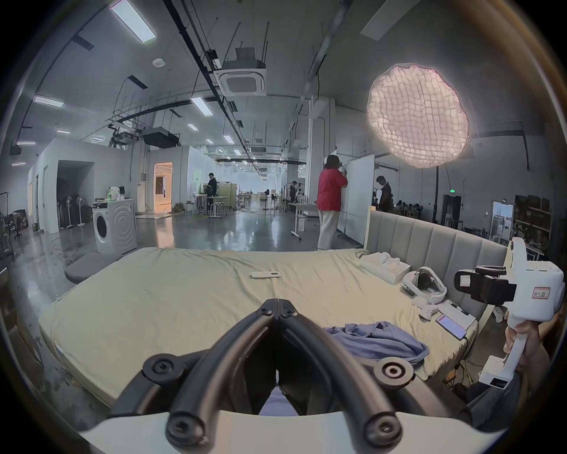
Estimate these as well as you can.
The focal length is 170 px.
| range to the olive-green sheet at <183, 294> | 61.3cm. |
| the crumpled blue-purple short-sleeved shirt at <381, 340> z-depth | 37.3cm. |
| the surface at <183, 116> depth (from camera) | 547.7cm. |
| farther target (the surface at <369, 334>, the surface at <282, 151>) | The surface at <282, 151>. |
| the surface at <349, 148> depth value | 634.5cm. |
| depth to the surface at <394, 290> | 70.7cm. |
| depth reading for the surface at <187, 265> | 89.6cm. |
| the surface at <243, 209> camera depth | 691.2cm. |
